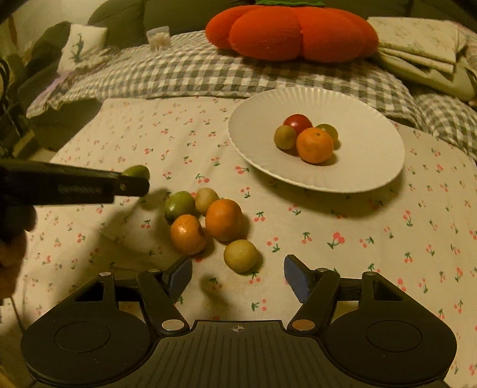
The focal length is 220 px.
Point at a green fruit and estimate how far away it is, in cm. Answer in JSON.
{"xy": [179, 205], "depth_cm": 20.7}
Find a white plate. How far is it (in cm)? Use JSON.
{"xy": [358, 167], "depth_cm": 21.9}
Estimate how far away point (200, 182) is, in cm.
25.0
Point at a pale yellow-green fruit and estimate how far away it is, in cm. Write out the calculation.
Pixel: (241, 256)
Edge pixels: (230, 242), (252, 270)
Size in pixels = √((252 − 230)² + (270 − 242)²) = 36 px
Physical size ≈ 2.9 cm
Distance from the camera = focal length × physical size ÷ size in pixels = 220 × 2.9 ÷ 36 = 17.7 cm
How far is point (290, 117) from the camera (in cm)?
25.4
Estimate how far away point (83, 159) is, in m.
0.321
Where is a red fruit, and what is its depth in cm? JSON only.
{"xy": [298, 121], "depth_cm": 24.8}
